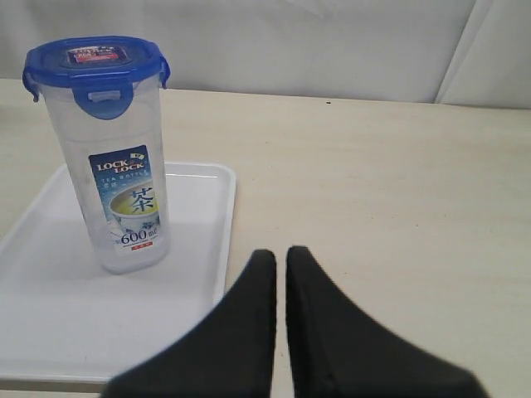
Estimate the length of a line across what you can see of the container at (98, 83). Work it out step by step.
Real size ≈ 18.6 cm
Edge pixels: (80, 38), (168, 248)
Size in the image = √((168 - 80)² + (248 - 38)²) = 228 px
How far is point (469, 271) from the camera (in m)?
0.386
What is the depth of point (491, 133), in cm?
62.6
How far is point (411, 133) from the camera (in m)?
0.612
